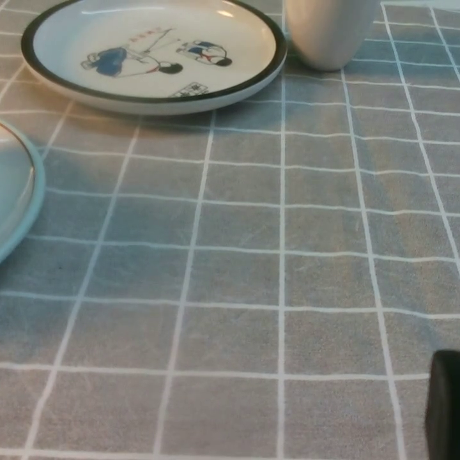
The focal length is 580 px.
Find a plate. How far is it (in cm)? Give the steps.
Pixel: (140, 56)
Edges: (24, 57), (285, 57)
Span in the image = 285 - 24 = 261 px
True span ≈ 18.2 cm
Distance = focal length * true span / span in the image = 580 * 18.2 / 261 = 40.4 cm
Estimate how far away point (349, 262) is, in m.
0.316
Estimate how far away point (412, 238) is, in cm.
33.4
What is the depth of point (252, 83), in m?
0.409
